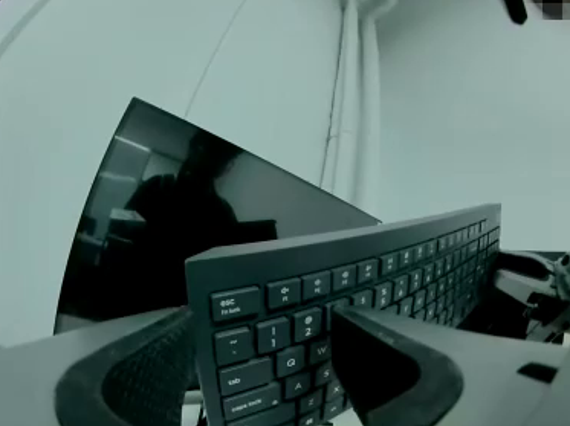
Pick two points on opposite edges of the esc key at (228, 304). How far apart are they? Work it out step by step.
Actual size ≈ 2.0 cm
Edges: (211, 308), (259, 299)
Size in pixels = √((259 - 211)² + (308 - 299)²) = 49 px
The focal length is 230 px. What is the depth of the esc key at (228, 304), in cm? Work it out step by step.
Distance = focal length · actual size / size in pixels = 230 · 2.0 / 49 = 9.4 cm
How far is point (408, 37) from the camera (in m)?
1.240
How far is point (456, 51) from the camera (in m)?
0.942
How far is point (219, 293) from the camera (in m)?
0.085
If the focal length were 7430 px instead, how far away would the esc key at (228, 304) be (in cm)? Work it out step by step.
Distance = focal length · actual size / size in pixels = 7430 · 2.0 / 49 = 303.3 cm
